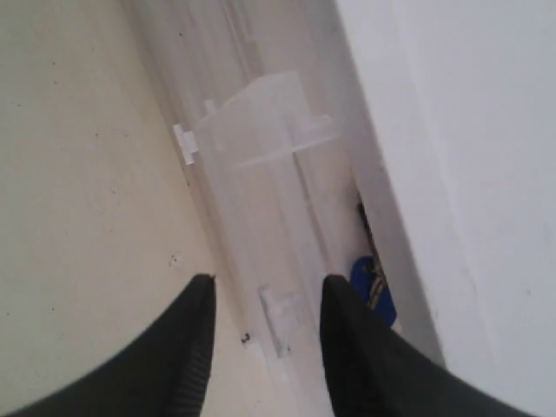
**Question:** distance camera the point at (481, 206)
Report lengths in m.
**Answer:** About 0.149 m

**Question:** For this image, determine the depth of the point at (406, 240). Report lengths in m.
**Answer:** About 0.131 m

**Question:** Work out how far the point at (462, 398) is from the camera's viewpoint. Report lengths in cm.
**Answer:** About 6.5 cm

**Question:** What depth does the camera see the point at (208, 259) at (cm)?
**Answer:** About 34.4 cm

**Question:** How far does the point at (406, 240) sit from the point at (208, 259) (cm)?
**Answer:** About 23.6 cm

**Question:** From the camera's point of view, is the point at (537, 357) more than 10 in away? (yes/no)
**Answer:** No

